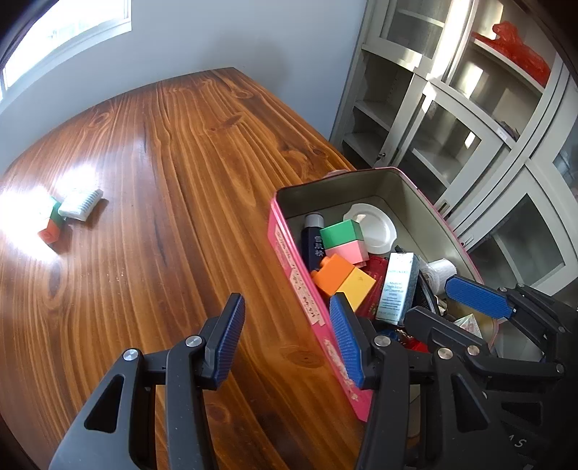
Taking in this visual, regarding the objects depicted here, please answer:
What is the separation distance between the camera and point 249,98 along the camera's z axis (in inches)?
16.76

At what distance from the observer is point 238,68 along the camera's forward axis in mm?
633

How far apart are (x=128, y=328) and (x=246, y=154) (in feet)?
0.896

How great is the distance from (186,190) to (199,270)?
114 millimetres

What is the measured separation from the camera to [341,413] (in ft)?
0.502

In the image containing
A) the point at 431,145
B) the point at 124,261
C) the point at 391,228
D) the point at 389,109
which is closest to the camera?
the point at 124,261

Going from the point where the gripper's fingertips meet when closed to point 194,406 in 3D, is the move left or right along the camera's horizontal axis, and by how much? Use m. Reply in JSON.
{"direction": "left", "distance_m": 0.025}

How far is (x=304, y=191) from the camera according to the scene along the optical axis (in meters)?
0.220

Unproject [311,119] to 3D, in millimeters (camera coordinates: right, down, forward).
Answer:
(136, -651, 1031)

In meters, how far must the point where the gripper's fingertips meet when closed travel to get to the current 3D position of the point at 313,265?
0.076

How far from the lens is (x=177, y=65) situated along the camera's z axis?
19.81 inches

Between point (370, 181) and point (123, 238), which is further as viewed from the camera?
point (370, 181)

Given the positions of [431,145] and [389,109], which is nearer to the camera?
[431,145]

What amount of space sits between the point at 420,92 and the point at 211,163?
2.806 ft

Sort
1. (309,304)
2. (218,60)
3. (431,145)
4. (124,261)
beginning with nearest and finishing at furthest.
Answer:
(309,304), (124,261), (218,60), (431,145)

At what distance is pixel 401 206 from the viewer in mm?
268

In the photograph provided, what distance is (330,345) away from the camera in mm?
160

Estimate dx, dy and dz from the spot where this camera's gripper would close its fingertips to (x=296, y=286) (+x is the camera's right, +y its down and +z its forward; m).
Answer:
(0.010, 0.002, 0.064)

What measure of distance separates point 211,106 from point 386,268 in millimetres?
443

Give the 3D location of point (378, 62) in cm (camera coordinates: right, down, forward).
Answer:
(48.1, -94.0, 79.0)

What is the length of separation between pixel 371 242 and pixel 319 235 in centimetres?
6.0

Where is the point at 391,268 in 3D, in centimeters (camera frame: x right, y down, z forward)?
(9.7, 2.3, 18.7)

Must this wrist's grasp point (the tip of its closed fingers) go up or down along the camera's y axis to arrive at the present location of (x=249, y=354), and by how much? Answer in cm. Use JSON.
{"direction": "down", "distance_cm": 6.0}

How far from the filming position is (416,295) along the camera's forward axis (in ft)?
0.598

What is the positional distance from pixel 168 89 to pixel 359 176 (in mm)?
578

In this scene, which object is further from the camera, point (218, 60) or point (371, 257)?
point (218, 60)

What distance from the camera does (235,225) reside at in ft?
0.788
